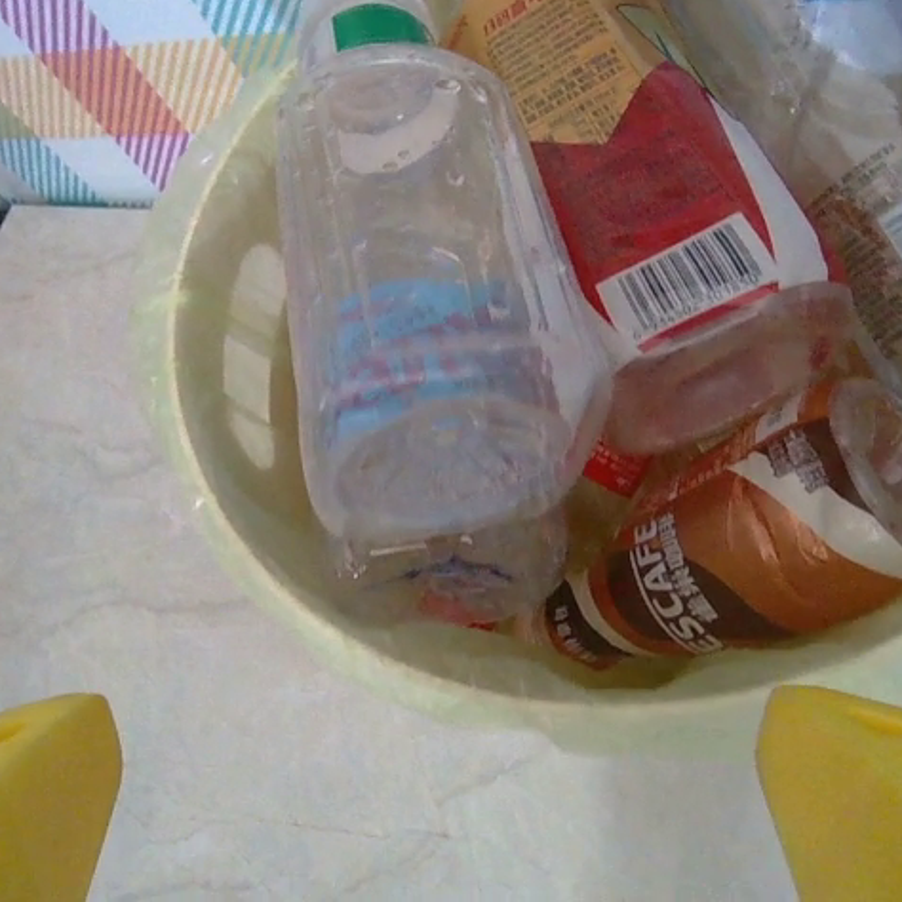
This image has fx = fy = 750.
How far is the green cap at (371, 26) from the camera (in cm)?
20.2
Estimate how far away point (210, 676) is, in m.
0.52
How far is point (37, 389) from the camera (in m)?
0.68
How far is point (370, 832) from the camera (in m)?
0.45
